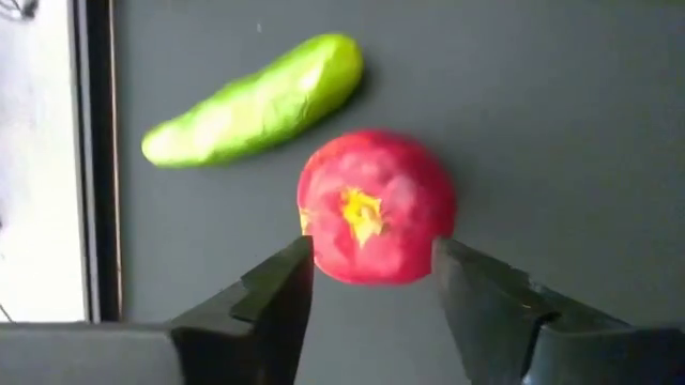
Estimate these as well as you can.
The green cucumber is approximately 44 millimetres in width.
The true width of the red apple is 72 millimetres.
